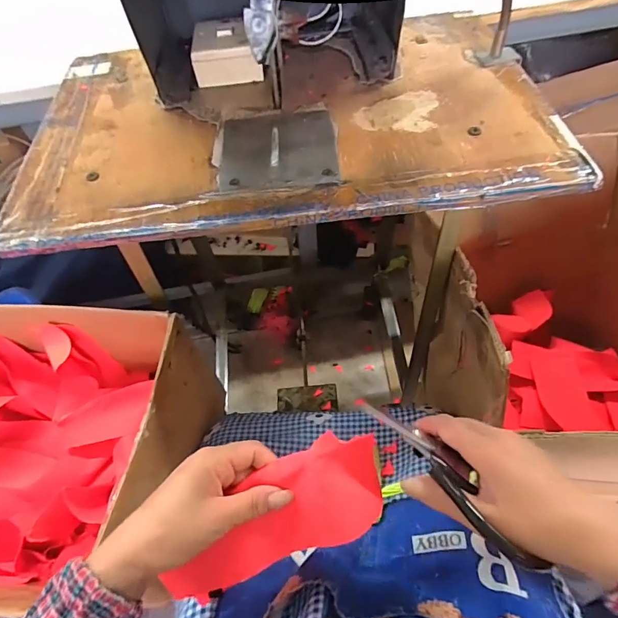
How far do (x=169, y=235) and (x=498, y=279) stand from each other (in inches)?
31.92

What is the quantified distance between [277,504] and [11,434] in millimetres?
521

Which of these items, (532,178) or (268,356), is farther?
(268,356)

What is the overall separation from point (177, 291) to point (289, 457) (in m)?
0.661

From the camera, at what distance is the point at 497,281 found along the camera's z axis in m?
0.968

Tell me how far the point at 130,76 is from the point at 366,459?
1.947 ft

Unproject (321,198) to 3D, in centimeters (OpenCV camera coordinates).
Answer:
(1.2, -11.0, 40.5)

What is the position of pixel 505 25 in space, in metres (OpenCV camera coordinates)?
(0.238, -0.344, 0.500)

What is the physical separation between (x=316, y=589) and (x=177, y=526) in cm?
17.0

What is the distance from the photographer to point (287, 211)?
1.318 feet

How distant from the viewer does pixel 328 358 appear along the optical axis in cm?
115.2

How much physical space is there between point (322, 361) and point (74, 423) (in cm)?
66.9

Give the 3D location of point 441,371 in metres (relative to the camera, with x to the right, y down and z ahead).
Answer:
(0.231, 0.110, 0.710)

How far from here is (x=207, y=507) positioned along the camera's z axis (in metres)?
0.296

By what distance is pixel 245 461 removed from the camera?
32.3cm

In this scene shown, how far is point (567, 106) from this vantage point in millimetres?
947

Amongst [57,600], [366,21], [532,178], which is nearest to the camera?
[57,600]

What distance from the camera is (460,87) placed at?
498 millimetres

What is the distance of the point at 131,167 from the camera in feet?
1.503

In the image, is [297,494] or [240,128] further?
[240,128]

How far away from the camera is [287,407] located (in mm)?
859

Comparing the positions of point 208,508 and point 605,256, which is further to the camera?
point 605,256

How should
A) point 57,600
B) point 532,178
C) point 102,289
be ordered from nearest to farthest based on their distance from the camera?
point 57,600 < point 532,178 < point 102,289
